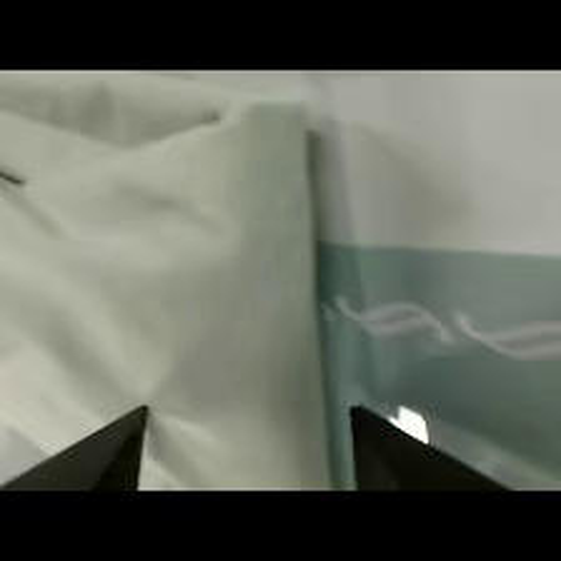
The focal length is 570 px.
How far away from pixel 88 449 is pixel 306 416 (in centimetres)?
7.1

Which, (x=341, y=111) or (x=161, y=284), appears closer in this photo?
(x=341, y=111)

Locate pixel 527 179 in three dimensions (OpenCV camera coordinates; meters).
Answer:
(0.057, -0.027, 0.116)

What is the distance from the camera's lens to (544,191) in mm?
115

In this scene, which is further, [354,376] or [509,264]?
[354,376]

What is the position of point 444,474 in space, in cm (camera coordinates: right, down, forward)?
(4.9, 4.0, 14.1)

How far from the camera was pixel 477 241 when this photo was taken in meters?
0.13

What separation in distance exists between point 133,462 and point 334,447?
6.5cm

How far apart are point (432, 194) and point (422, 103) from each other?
0.02 meters

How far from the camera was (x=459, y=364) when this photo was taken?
0.486 ft

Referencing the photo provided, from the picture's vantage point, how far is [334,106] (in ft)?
0.47

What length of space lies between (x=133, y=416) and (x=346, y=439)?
0.07 metres

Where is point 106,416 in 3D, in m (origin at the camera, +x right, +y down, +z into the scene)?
(-0.053, 0.041, 0.224)

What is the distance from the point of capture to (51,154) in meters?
0.23

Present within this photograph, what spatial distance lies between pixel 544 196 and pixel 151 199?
121 millimetres

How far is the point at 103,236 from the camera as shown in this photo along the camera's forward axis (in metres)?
0.21

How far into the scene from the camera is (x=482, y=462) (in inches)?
6.06

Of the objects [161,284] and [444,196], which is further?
[161,284]

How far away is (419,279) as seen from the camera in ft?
0.48

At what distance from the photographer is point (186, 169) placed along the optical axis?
0.589ft
